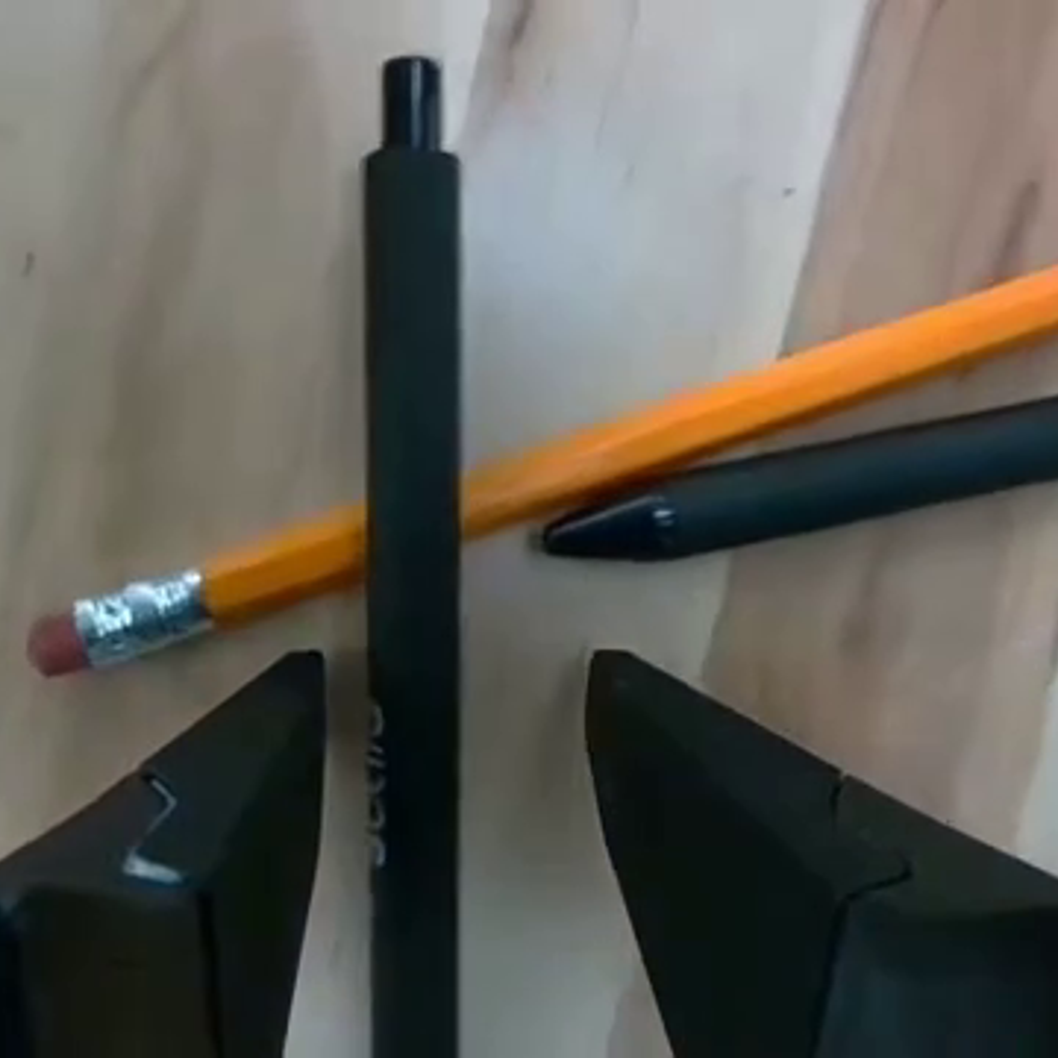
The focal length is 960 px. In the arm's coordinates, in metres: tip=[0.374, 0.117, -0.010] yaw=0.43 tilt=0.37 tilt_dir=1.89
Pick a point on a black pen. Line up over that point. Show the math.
Black pen: at (412, 530)
Going straight down, the gripper lands at: (476, 703)
Error right in the picture ≈ -0.007 m
Error up in the picture ≈ 0.020 m
Picture right, in the arm's axes = (cos(yaw), sin(yaw)) = (cos(0.43), sin(0.43)) = (0.909, 0.417)
Picture up, in the arm's axes = (-sin(yaw), cos(yaw)) = (-0.417, 0.909)
Move = error right * picture right + error up * picture up = -0.007 * (0.909, 0.417) + 0.020 * (-0.417, 0.909) = (-0.015, 0.015) m
Target = tip + move = (0.374, 0.117) + (-0.015, 0.015) = (0.359, 0.132) m
Length of the move = sqrt((-0.015)^2 + 0.015^2) = 0.021 m
Lined up already (within 0.02 m)? 0.021 >= 0.02, so no
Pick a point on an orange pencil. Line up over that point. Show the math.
Orange pencil: at (677, 442)
Going straight down, the gripper lands at: (476, 703)
Error right in the picture ≈ 0.022 m
Error up in the picture ≈ 0.029 m
Picture right, in the arm's axes = (cos(yaw), sin(yaw)) = (cos(0.43), sin(0.43)) = (0.909, 0.417)
Picture up, in the arm's axes = (-sin(yaw), cos(yaw)) = (-0.417, 0.909)
Move = error right * picture right + error up * picture up = 0.022 * (0.909, 0.417) + 0.029 * (-0.417, 0.909) = (0.008, 0.036) m
Target = tip + move = (0.374, 0.117) + (0.008, 0.036) = (0.382, 0.153) m
Length of the move = sqrt(0.008^2 + 0.036^2) = 0.037 m
Lined up already (within 0.02 m)? 0.037 >= 0.02, so no
